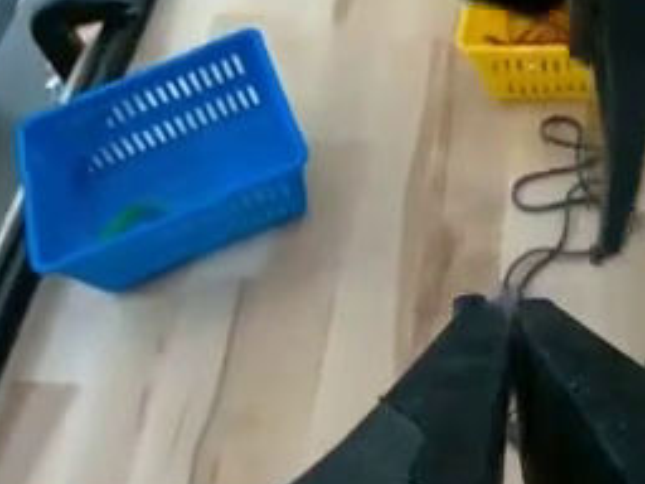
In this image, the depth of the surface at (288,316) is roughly 452 millimetres.
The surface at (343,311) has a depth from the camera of 444 millimetres.
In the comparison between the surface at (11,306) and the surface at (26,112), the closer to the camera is the surface at (11,306).
